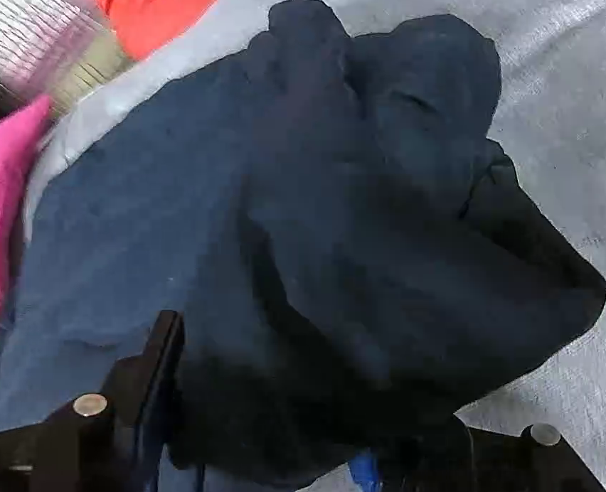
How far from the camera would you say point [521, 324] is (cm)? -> 10.3 cm or so.
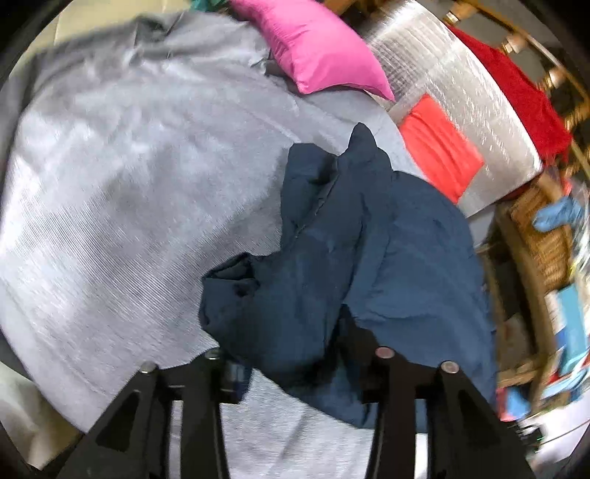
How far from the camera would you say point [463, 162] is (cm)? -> 65.3 cm or so.
